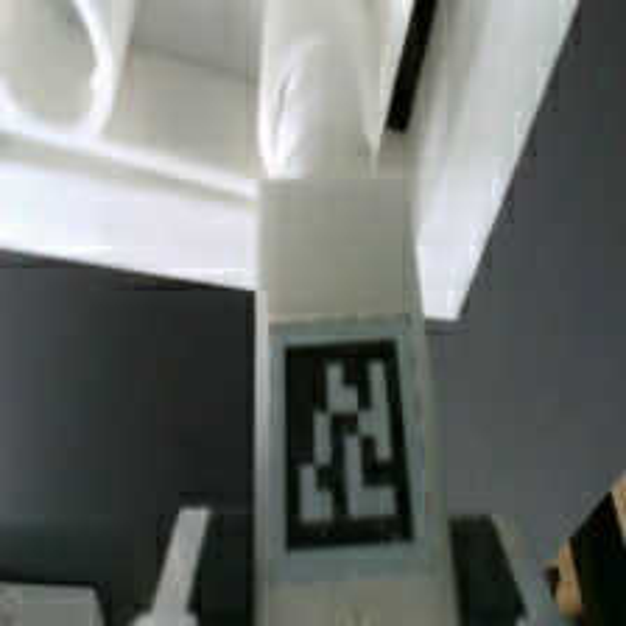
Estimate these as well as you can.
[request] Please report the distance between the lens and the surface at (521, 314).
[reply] about 7.8 inches
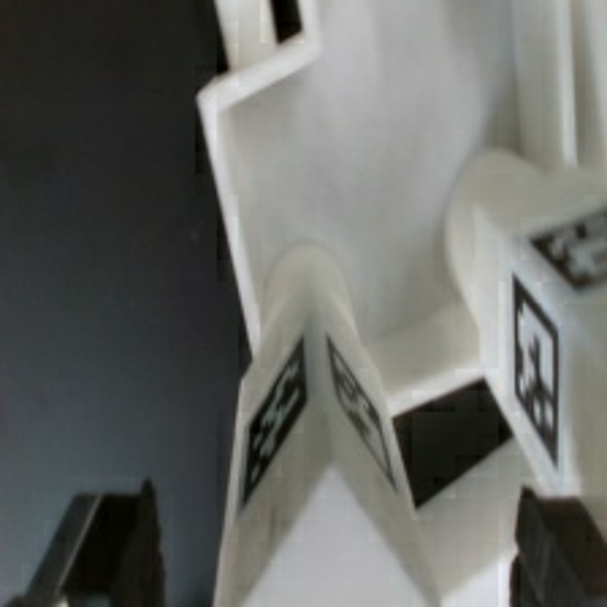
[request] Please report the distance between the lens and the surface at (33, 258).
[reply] about 6.0 inches
